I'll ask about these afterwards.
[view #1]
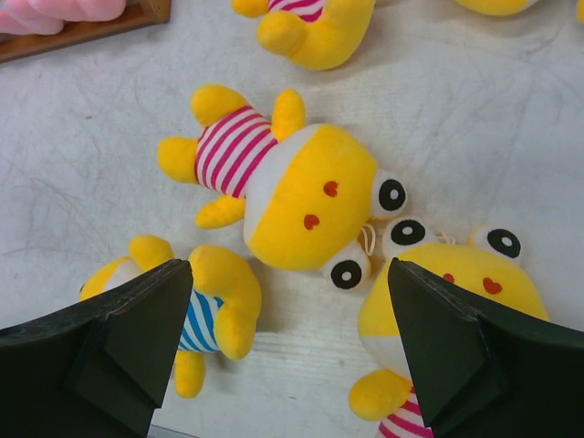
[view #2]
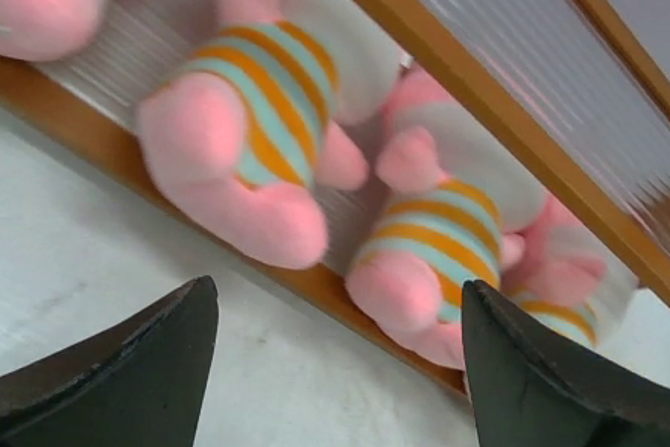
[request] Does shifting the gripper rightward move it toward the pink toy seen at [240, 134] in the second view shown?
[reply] no
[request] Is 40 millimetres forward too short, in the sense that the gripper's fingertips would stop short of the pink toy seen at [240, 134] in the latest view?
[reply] yes
